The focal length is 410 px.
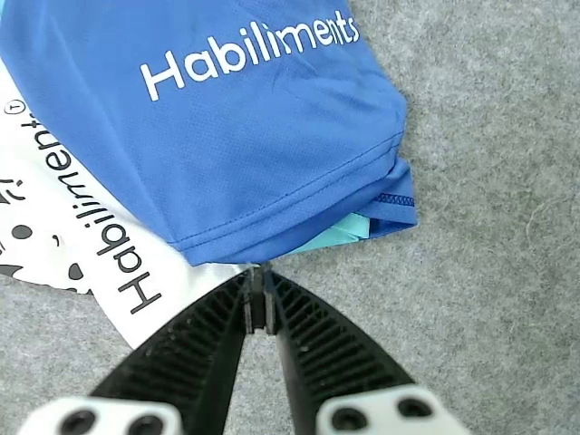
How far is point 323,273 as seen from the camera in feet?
0.920

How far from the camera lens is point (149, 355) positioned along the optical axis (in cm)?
9.1

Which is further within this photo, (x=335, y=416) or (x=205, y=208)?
(x=205, y=208)

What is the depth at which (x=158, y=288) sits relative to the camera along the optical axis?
23.2 centimetres

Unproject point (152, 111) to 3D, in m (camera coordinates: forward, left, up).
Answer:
(0.197, 0.060, 0.048)

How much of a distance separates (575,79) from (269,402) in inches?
11.56

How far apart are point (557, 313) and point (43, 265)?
0.329 m

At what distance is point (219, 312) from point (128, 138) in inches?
4.93

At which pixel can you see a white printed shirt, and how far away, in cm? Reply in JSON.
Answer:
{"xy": [100, 253], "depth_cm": 22.2}

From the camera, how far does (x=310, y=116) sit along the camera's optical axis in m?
0.209

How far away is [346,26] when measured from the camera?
0.240 metres

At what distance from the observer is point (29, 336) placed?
11.48 inches

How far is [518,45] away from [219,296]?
0.254 meters

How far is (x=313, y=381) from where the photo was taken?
0.275 feet

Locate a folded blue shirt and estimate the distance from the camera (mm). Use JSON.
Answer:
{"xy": [245, 127], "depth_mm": 199}

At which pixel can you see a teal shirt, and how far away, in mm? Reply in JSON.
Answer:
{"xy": [350, 232], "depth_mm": 251}

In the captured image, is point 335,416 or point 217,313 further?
point 217,313

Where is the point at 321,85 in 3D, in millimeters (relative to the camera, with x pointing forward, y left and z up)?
(215, -22, 66)

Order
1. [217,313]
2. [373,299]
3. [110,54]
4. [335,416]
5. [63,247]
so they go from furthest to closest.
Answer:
[373,299] → [63,247] → [110,54] → [217,313] → [335,416]

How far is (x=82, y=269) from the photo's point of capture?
0.223 metres
